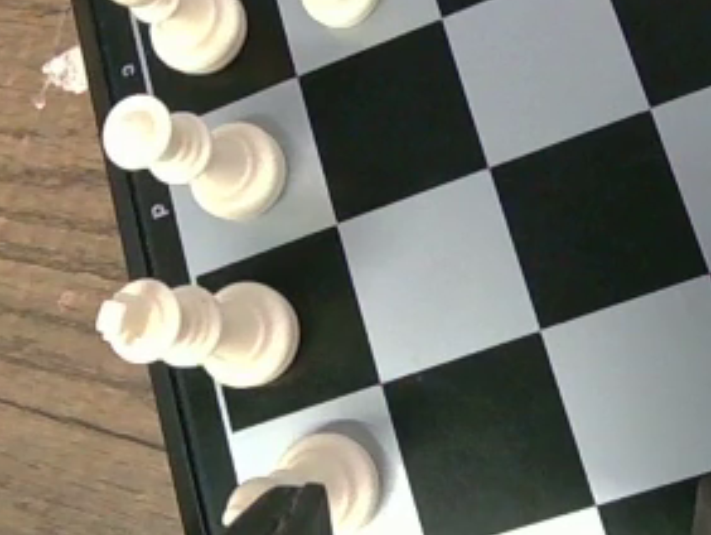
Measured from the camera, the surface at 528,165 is 7.0 in away.
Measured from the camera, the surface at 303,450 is 7.1 in away.
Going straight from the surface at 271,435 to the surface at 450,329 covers 1.6 in.
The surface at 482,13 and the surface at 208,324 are 3.0 in apart.
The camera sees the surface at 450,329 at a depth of 7.2 in.
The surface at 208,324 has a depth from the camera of 6.7 in.
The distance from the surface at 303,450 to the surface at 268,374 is 0.6 in.
